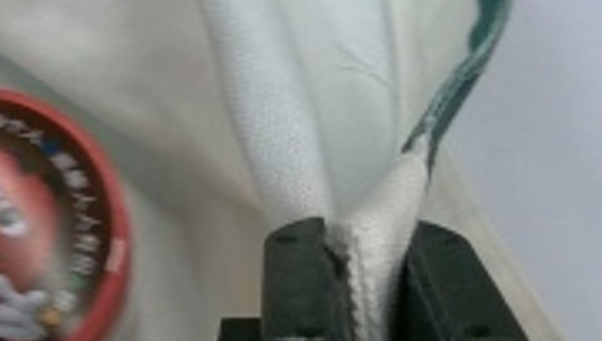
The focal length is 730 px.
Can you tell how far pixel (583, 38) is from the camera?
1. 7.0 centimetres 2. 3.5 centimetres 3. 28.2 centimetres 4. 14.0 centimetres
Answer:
3.
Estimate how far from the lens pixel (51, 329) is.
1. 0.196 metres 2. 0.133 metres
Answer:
2.
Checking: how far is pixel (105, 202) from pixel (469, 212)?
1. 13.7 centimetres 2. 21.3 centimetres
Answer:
1.
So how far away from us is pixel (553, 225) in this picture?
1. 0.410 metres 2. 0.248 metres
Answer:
2.
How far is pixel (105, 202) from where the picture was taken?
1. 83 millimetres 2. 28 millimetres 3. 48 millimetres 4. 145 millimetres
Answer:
4.
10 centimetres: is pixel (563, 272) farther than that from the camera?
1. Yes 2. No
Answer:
1.
